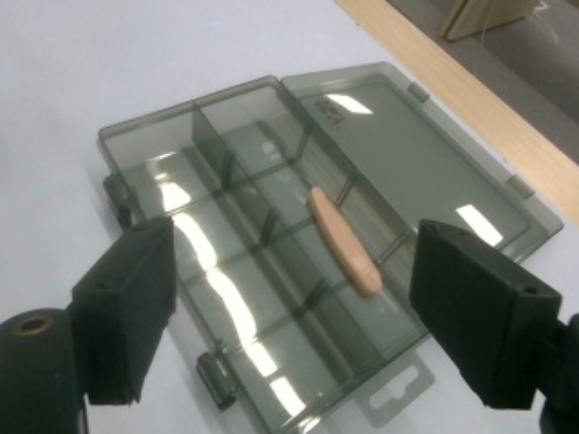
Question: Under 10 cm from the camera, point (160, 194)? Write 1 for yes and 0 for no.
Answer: 0

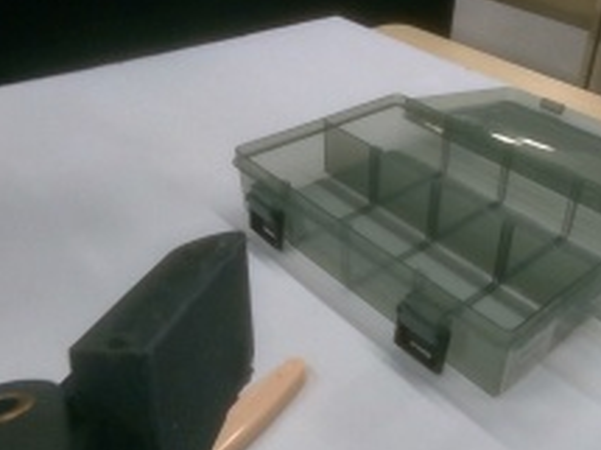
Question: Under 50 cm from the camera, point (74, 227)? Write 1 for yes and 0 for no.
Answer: 1

